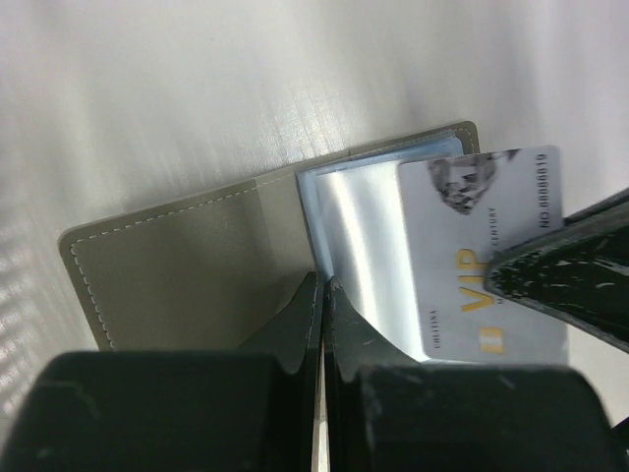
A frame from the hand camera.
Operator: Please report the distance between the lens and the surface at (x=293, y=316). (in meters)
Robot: 0.100 m
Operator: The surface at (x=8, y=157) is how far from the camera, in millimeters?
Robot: 116 mm
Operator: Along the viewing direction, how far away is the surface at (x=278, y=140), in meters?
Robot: 0.141 m
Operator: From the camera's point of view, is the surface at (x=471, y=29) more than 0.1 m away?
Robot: Yes
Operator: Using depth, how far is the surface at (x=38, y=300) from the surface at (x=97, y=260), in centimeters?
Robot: 2.3 cm
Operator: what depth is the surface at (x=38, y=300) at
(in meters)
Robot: 0.124 m
